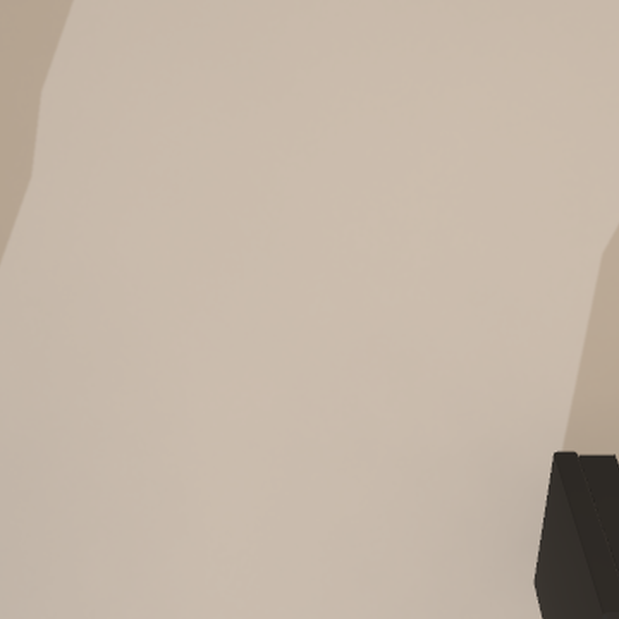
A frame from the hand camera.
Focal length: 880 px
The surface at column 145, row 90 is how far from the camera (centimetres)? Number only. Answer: 10.4
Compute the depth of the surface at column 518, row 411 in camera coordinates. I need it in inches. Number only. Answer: 3.8
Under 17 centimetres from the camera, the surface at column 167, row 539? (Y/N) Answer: Y
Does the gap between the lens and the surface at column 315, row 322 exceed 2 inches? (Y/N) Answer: Y
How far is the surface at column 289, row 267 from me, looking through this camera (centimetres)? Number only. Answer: 10.2
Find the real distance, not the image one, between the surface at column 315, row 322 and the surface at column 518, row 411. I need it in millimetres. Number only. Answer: 25
